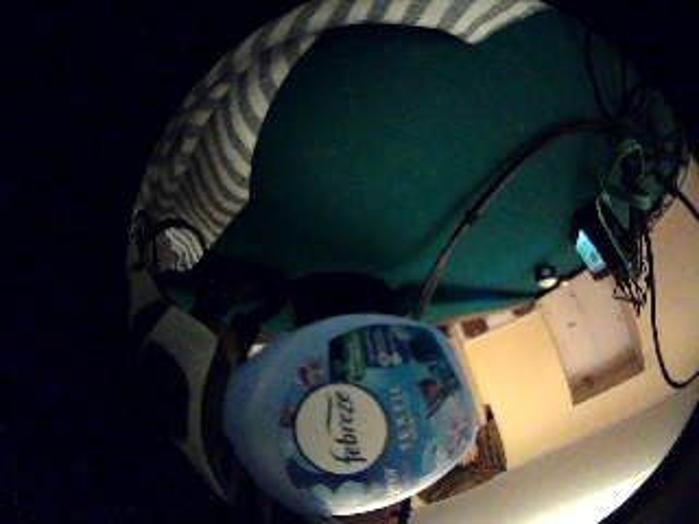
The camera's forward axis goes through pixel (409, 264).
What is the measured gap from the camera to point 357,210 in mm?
115

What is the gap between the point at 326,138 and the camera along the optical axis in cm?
7.0

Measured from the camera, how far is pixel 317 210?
10.5 cm

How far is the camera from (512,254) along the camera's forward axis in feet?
0.74

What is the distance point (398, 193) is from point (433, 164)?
0.03 metres

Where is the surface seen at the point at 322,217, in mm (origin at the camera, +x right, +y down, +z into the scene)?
(-60, -32, 110)

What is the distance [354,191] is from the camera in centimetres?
10.2

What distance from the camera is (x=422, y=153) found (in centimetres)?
9.1

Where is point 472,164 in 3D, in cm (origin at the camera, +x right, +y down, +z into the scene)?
(4.2, -6.6, 10.3)

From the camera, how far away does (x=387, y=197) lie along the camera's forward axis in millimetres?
112

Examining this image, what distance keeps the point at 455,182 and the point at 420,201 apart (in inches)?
1.12

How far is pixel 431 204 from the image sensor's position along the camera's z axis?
4.94 inches

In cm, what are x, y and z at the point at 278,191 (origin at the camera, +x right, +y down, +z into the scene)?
(-7.9, -4.4, 8.3)

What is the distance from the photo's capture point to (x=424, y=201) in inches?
4.81
